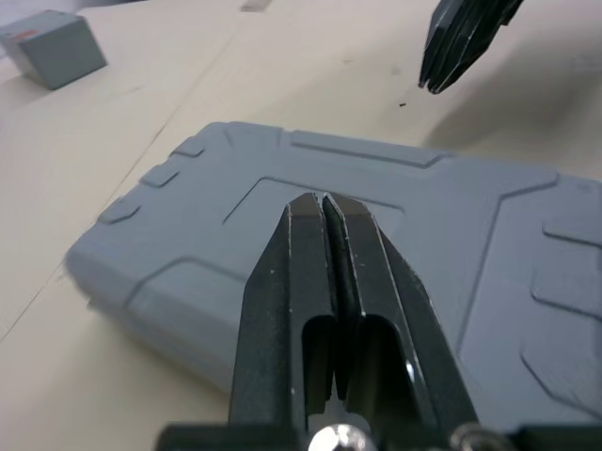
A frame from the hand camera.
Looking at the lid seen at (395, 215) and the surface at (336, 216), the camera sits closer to the surface at (336, 216).
